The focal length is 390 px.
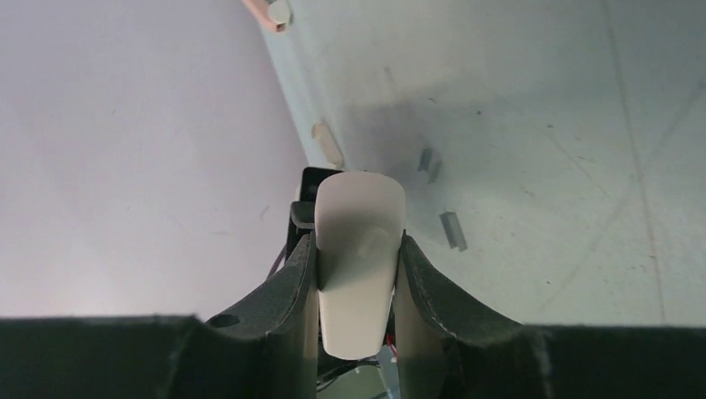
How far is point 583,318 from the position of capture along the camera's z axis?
0.573 feet

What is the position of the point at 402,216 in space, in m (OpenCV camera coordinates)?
(0.015, 0.005, 0.121)

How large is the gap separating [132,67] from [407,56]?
67.2cm

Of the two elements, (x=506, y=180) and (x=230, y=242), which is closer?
(x=506, y=180)

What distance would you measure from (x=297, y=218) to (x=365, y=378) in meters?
0.80

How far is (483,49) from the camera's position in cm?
17.1

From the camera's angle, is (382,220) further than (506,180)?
No

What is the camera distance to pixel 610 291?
15.4 cm

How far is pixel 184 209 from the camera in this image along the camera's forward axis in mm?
791

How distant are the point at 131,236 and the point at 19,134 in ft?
0.82

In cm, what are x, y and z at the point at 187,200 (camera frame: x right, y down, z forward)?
(-33.0, 0.3, 79.0)

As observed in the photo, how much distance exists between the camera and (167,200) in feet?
2.55

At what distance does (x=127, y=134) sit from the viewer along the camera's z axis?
73.9 centimetres

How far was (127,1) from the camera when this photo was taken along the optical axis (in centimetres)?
70.5

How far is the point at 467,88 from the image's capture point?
193 mm

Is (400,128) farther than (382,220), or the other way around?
(400,128)

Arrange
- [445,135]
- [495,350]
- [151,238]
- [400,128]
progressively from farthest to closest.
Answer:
[151,238] > [400,128] > [445,135] > [495,350]

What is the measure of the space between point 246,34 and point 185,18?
11.1 cm

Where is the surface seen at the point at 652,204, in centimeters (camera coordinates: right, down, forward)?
(9.7, 0.2, 12.3)

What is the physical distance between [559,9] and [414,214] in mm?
217

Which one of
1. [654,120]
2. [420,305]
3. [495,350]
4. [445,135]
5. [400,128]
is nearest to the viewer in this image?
[495,350]

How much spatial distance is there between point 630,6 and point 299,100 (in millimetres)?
544

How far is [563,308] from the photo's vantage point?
18.6 centimetres
